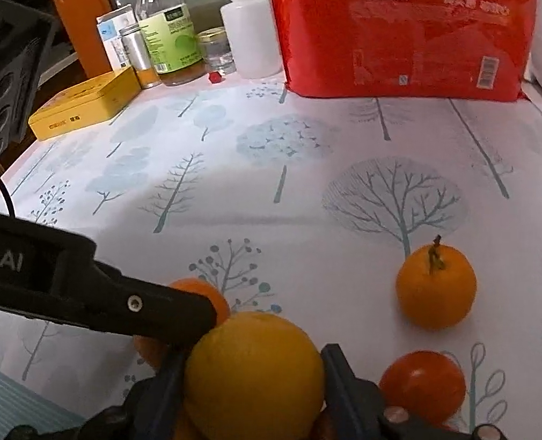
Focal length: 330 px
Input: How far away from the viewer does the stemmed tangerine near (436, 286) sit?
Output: approximately 12.4 cm
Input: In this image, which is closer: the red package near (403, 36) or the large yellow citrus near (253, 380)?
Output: the large yellow citrus
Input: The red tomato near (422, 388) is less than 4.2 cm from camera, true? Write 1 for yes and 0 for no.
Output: 0
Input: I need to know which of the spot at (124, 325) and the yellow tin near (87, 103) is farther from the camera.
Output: the yellow tin near (87, 103)
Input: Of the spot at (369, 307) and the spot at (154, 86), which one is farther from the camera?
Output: the spot at (154, 86)
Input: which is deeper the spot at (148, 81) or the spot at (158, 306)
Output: the spot at (148, 81)
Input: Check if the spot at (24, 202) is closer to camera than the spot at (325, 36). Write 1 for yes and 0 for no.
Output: 0
